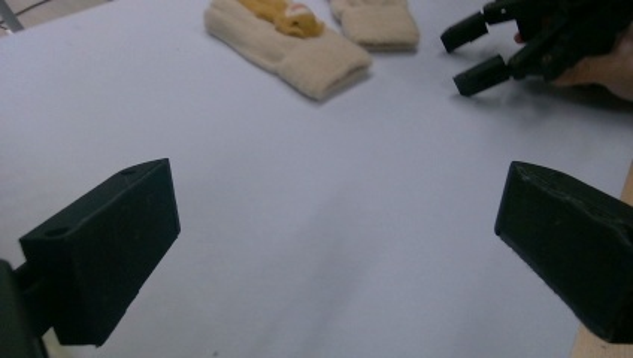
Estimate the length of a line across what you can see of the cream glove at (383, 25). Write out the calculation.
Actual size ≈ 7.7 cm
Opposite edges: (342, 25), (415, 25)
Size in the image = 415 − 342 = 73 px
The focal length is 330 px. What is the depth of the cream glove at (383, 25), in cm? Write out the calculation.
Distance = focal length × actual size ÷ size in the image = 330 × 7.7 ÷ 73 = 34.8 cm
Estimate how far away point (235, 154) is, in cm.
23.7
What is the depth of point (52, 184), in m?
0.211
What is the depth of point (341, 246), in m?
0.199
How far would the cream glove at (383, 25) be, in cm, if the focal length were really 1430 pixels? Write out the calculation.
Distance = focal length × actual size ÷ size in the image = 1430 × 7.7 ÷ 73 = 150.8 cm
